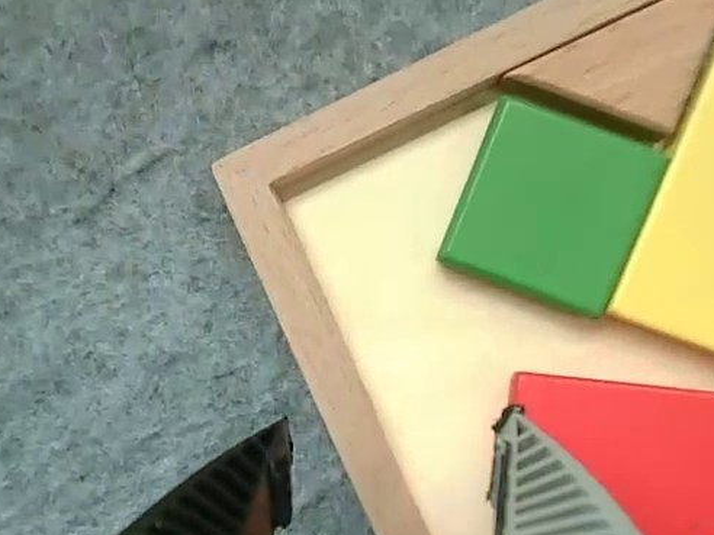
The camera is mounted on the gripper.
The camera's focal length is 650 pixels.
Query: Should a gripper that must stay clear of the green square avoid moving right from the red triangle located at [691, 460], as seen by the camera?
Result: no
Query: Viewed upside down, would the green square look lower in the photo than the plain wooden triangle located at [633, 68]?
Result: no
Query: The gripper is over the green square and must go to the red triangle located at [691, 460]. Which way across the image should it move, right or left?
Result: right
Query: Trimming the picture strip by strip from its bottom, does the red triangle located at [691, 460] survive longer than the green square?
Result: no
